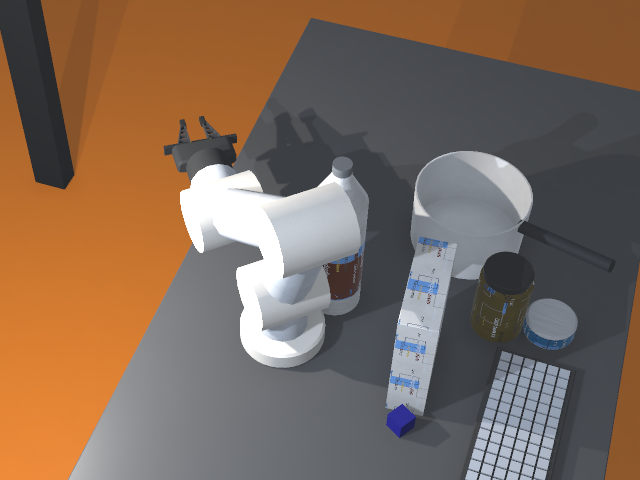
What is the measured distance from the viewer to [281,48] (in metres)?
3.253

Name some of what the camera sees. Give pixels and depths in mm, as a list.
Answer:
- can [550, 324]: 1776 mm
- pot [482, 209]: 1981 mm

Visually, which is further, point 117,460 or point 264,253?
point 117,460

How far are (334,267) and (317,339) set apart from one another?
11.9cm

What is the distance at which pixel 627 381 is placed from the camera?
2510 mm

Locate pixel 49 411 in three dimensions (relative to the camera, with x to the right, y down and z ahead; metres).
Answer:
(-0.595, 0.377, 2.407)

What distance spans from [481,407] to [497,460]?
0.306ft

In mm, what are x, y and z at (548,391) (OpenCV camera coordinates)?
(357, 237, 1712)

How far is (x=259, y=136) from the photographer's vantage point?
2093 mm

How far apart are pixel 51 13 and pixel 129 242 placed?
973mm

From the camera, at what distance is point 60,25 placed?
328.9 cm

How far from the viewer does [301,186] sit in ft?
6.592

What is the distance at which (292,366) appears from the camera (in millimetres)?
1741

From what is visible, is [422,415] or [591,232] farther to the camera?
[591,232]

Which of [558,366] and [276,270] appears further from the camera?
[558,366]

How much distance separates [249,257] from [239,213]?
296mm

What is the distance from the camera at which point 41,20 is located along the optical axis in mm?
2484

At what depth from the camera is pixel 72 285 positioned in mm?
2640
